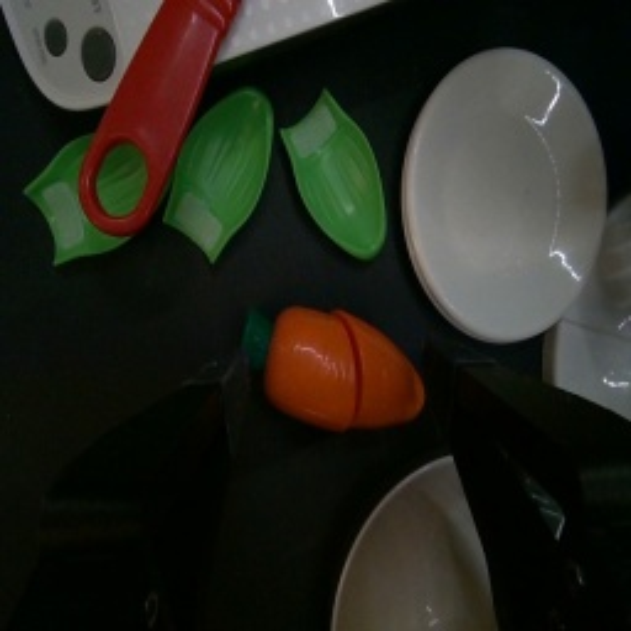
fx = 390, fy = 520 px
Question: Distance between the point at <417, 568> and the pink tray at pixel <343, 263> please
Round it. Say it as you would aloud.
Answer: not in this picture

Question: Camera distance of the point at <146, 432>? Round it. Say it as you would aloud.
Answer: three inches

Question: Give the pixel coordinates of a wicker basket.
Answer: wicker basket not visible

Question: depth from camera for the carrot
Round it. Say it as you would aloud.
Answer: six inches

Question: Give the pixel coordinates of the table.
Answer: <102, 333>

